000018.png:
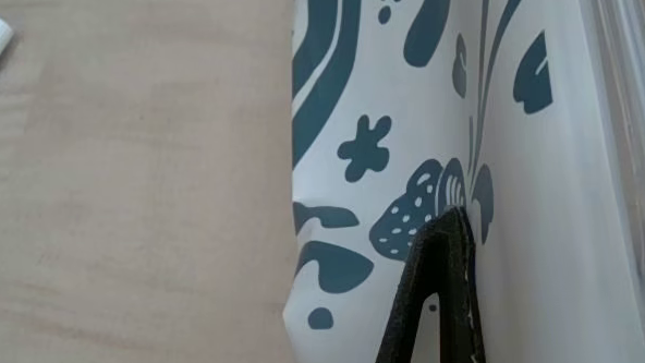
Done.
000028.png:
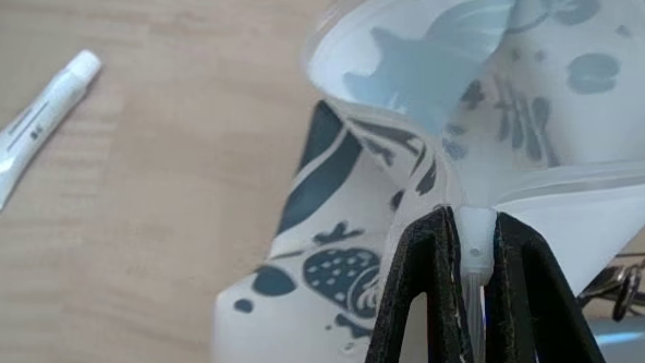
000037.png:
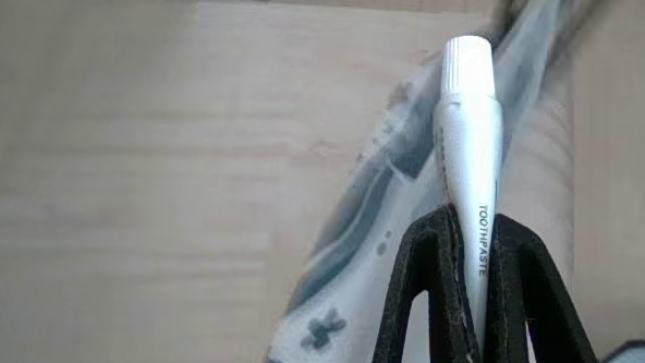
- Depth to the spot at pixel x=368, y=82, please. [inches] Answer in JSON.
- {"answer_in": 13.5}
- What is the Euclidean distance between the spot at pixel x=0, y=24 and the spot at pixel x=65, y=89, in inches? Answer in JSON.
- {"answer_in": 2.3}
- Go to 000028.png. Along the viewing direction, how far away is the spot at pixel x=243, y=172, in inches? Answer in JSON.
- {"answer_in": 11.1}
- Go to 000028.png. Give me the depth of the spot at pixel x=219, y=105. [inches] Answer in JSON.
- {"answer_in": 11.7}
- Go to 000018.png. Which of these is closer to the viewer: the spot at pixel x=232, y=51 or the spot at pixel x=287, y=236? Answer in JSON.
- {"answer": "spot at pixel x=287, y=236"}
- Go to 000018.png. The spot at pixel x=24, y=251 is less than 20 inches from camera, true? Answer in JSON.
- {"answer": true}
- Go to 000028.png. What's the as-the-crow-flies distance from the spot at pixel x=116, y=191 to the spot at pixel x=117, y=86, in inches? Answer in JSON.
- {"answer_in": 1.9}
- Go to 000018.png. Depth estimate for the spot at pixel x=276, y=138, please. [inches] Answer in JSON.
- {"answer_in": 9.1}
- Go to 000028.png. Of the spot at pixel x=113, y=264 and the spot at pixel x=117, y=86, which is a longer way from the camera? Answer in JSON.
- {"answer": "spot at pixel x=117, y=86"}
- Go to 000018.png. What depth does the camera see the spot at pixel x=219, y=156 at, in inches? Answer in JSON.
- {"answer_in": 9.1}
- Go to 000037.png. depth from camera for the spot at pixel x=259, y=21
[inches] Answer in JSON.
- {"answer_in": 14.6}
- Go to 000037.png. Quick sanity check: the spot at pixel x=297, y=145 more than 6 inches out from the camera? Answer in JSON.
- {"answer": true}
